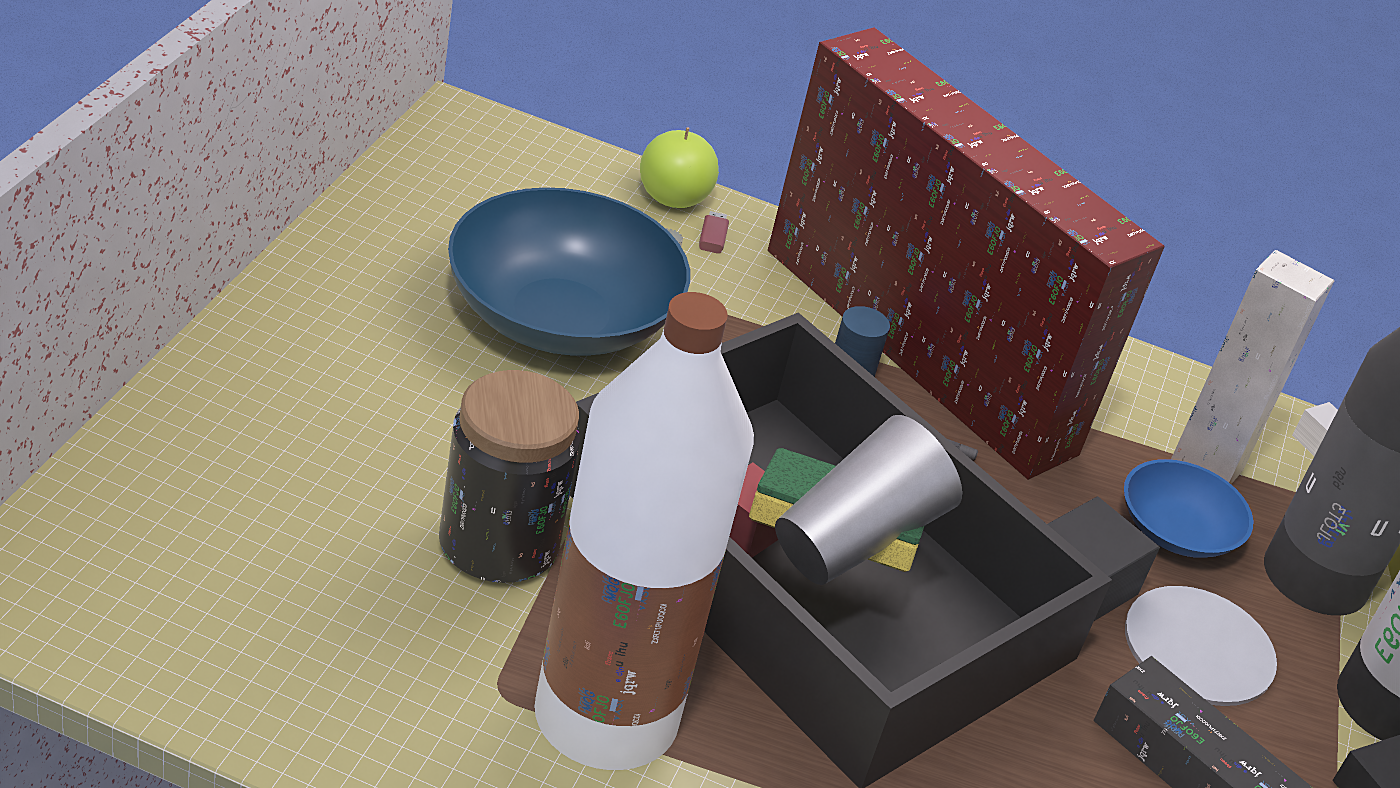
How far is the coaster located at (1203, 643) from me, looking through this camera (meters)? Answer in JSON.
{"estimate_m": 1.33}

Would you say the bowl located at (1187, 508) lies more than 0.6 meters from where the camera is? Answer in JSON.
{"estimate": true}

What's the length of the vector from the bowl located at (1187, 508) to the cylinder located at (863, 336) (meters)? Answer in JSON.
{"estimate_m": 0.26}

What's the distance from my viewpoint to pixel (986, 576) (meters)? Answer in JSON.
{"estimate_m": 1.34}

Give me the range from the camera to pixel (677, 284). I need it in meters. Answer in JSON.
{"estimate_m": 1.48}

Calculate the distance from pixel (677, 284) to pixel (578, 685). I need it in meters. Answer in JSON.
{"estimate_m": 0.43}

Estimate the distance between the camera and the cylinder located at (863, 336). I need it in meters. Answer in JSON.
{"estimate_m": 1.45}

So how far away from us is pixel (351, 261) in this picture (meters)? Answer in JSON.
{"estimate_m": 1.49}

